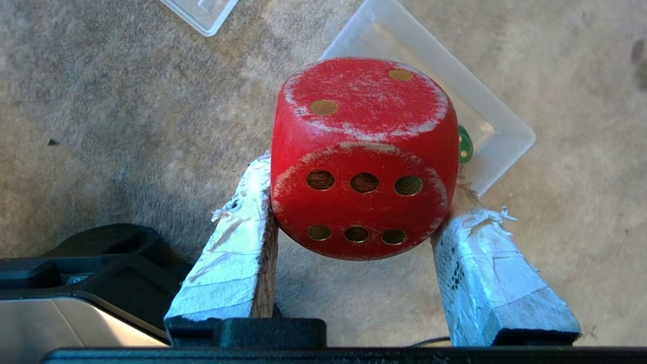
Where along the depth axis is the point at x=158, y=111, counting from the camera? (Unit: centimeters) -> 47.0 cm.
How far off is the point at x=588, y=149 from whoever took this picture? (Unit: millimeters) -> 477 mm.
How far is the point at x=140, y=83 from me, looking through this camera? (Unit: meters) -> 0.461 m.
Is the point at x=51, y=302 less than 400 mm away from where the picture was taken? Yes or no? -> Yes.
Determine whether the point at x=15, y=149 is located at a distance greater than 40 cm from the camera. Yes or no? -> Yes.
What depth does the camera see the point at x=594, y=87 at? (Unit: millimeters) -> 454 mm.
